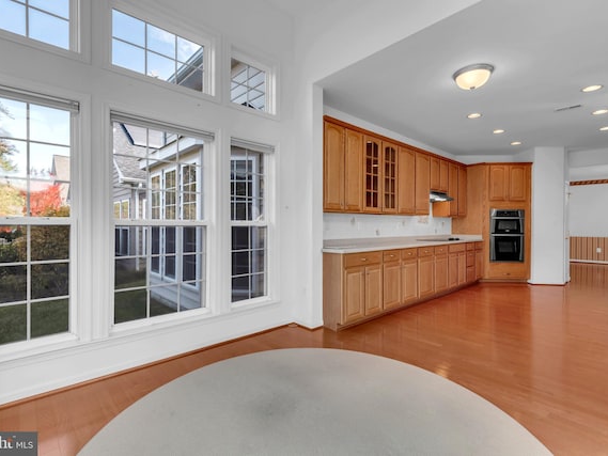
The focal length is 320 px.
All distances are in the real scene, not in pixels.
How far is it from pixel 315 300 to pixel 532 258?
5177 mm

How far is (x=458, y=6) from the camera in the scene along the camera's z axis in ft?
7.65

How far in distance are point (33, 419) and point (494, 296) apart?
19.0ft

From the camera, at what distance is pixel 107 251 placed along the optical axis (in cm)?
252

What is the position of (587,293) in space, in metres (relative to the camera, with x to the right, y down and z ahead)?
(4.84, 1.12, 5.37)

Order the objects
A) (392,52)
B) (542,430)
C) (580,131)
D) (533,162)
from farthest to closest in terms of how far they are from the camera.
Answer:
1. (533,162)
2. (580,131)
3. (392,52)
4. (542,430)

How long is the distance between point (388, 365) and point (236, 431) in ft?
2.86

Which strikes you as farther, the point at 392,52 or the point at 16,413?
the point at 392,52

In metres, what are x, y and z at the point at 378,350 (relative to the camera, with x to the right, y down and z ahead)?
(0.70, 1.16, 2.97)

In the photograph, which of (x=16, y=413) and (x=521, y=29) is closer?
(x=16, y=413)

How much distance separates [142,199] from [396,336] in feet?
9.43

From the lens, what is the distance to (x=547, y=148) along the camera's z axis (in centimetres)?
627

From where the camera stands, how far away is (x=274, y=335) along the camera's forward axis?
11.2 ft

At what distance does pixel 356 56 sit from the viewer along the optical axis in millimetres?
3067

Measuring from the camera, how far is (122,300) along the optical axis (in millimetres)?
2801

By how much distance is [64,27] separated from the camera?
7.79ft

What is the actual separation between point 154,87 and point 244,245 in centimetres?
175

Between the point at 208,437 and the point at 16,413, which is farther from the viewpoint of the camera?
the point at 16,413

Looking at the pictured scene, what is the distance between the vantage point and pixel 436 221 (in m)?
6.43

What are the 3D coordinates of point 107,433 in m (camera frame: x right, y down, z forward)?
(-0.63, 0.66, 1.02)

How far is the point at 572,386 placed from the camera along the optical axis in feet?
7.54

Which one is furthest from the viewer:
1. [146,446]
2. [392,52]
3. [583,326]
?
[583,326]

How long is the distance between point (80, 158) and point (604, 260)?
12.2 metres
